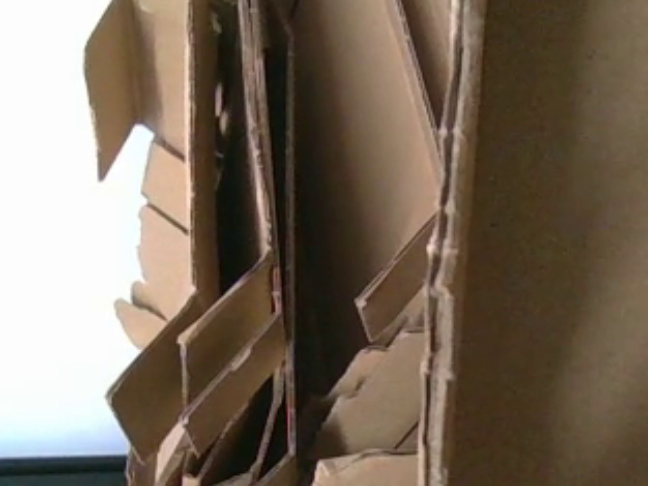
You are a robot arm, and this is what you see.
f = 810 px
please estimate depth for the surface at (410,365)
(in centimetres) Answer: 20.2 cm
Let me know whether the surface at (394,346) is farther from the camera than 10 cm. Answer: yes
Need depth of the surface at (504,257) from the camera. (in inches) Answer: 4.3 in
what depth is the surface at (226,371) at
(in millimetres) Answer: 224 mm
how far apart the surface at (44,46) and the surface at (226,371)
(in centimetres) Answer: 33.5 cm
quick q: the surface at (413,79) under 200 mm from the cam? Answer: no
